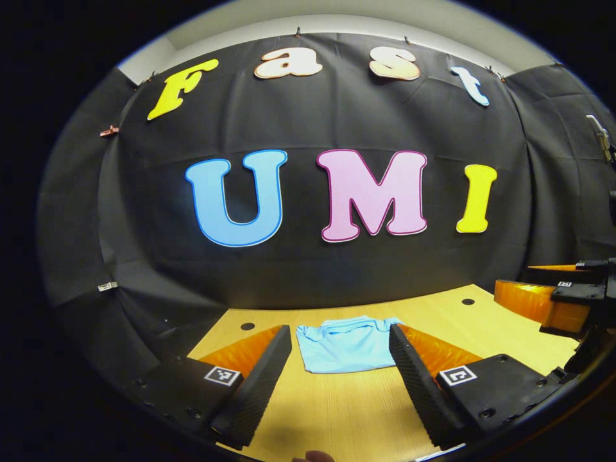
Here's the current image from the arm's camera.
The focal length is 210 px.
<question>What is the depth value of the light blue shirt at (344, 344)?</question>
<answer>495 millimetres</answer>
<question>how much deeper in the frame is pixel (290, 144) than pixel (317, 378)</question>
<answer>204 millimetres</answer>
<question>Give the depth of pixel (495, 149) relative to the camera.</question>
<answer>516 millimetres</answer>
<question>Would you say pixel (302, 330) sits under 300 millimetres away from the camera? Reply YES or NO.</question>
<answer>NO</answer>
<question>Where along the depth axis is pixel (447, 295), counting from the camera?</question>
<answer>663 millimetres</answer>
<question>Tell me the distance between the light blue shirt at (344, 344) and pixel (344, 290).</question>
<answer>243 millimetres</answer>
